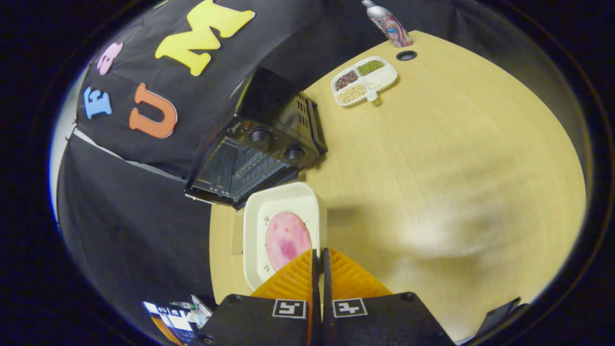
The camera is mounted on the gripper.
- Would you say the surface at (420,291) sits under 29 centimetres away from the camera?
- yes
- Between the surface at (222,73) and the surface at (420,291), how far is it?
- Looks like 82.6 centimetres.
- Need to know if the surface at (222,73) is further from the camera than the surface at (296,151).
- yes
